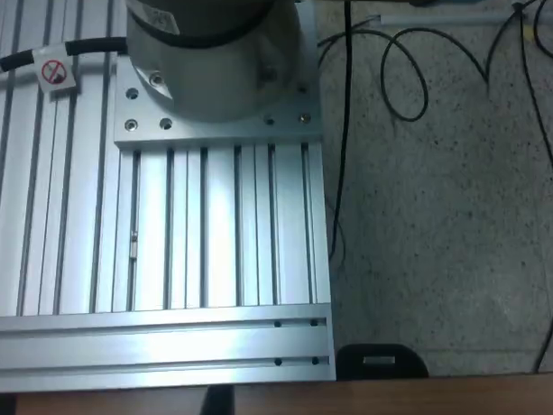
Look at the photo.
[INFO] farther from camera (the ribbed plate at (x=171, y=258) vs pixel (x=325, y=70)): pixel (x=325, y=70)
